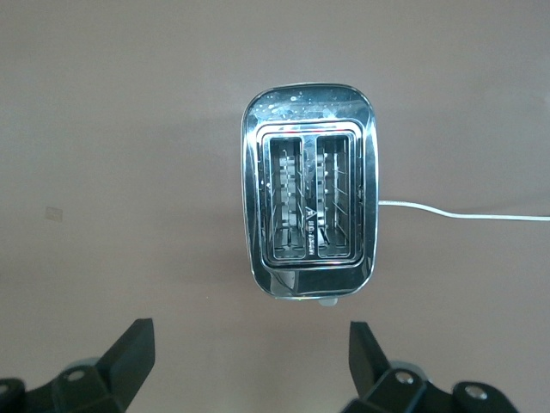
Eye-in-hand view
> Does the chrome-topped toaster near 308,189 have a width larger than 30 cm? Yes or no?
no
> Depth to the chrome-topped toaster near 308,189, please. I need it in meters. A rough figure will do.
roughly 0.38 m
